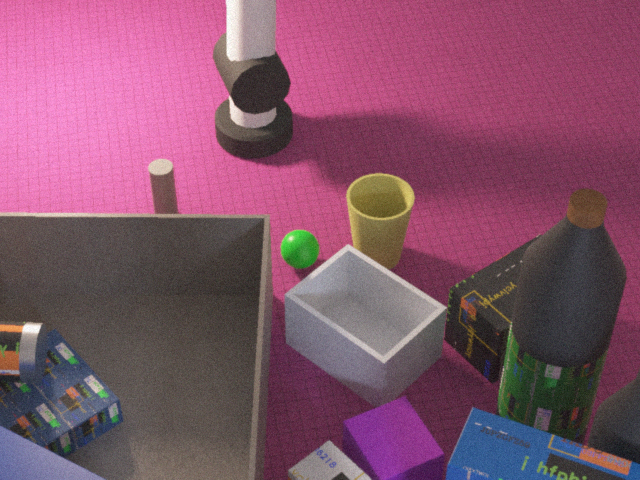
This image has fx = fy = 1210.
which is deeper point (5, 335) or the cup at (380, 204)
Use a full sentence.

Of point (5, 335) and the cup at (380, 204), the one farther from the camera is the cup at (380, 204).

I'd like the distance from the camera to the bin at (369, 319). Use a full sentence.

From the viewpoint of this photo, the bin at (369, 319) is 4.2 feet away.

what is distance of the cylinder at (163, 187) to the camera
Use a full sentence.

The distance from the camera to the cylinder at (163, 187) is 4.4 feet.

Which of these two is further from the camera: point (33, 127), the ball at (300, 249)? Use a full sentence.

Of point (33, 127) and the ball at (300, 249), the more distant from the viewpoint is point (33, 127).

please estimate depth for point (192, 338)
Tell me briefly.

Point (192, 338) appears at a camera distance of 4.2 feet.

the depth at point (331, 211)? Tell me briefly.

Measured from the camera, point (331, 211) is 4.6 feet away.

